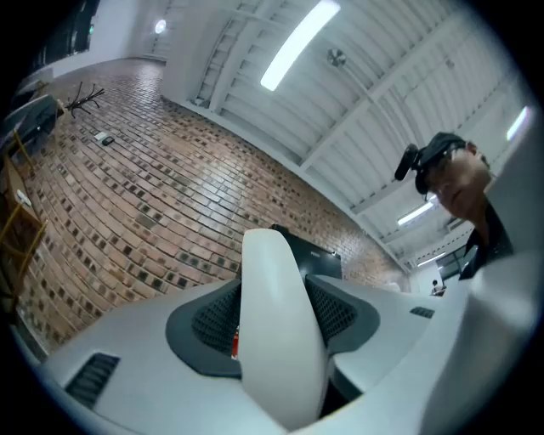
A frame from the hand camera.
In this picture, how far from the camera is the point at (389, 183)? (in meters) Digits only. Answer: 1.82
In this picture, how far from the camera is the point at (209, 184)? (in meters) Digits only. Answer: 0.87
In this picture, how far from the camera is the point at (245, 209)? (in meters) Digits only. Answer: 0.95
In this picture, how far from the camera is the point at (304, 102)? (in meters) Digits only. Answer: 1.30
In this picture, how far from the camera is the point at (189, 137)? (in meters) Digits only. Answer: 0.96
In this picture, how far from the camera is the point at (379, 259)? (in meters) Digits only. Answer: 2.15
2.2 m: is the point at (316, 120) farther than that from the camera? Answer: nope
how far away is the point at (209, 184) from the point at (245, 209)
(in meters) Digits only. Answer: 0.32
